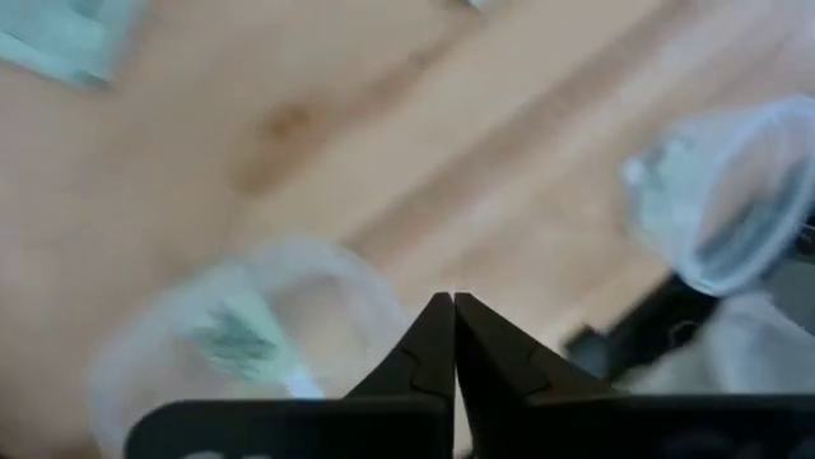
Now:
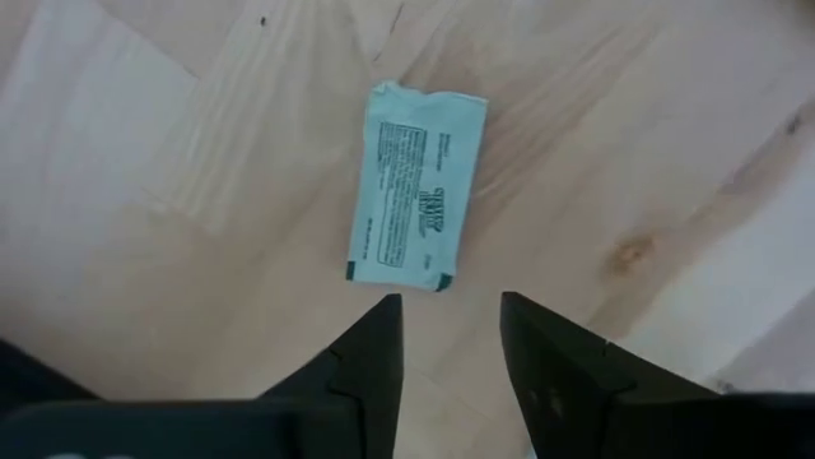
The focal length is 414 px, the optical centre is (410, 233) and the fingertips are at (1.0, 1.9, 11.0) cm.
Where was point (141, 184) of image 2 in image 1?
out of view
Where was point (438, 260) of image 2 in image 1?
[86, 54]
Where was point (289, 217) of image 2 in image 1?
out of view
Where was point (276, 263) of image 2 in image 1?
out of view
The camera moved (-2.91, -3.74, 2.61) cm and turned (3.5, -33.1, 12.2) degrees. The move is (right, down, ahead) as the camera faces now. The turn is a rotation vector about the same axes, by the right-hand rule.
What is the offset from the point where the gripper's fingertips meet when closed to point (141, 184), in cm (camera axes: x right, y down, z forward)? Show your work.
Match in image 1: out of view, so can't triangulate
Estimated depth ≈ 12.5 cm
Right of the camera = (x - centre x) × depth / focal length = (141 - 410) × 12.5 / 414 = -8.1 cm
Down from the camera = (y - centre y) × depth / focal length = (184 - 233) × 12.5 / 414 = -1.5 cm
From the fingertips = (right, down, depth) - fingertips = (-8.1, -1.5, 12.5) - (1.0, 1.9, 11.0) = (-9.1, -3.4, 1.5) cm
If I closed now, would that point be between the fingertips? no
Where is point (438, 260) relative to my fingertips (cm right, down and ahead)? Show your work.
Match in image 1: (86, 54)
Lens distortion: small
With the camera's turn undone = (86, 54) rotated by (-3.5, 33.1, -12.2) degrees = (356, 152)
Disparity in y = 152 - 260 = -108 px
Pixels from centre = 152 - 233 = -81 px
Depth = (focal length × move down - pixels from centre × move ahead) / disparity = (414 × (-3.74) - (-81) × 2.61) / (-108) = (-1548.36 - (-211.41)) / (-108) = -1336.95 / (-108) = 12.4 cm
Right of the camera = (x - centre x) × depth / focal length = (438 - 410) × 12.4 / 414 = 0.8 cm
Down from the camera = (y - centre y) × depth / focal length = (260 - 233) × 12.4 / 414 = 0.8 cm
From the fingertips = (right, down, depth) - fingertips = (0.8, 0.8, 12.4) - (1.0, 1.9, 11.0) = (-0.2, -1.1, 1.4) cm
If I closed now, would that point be between the fingertips? no
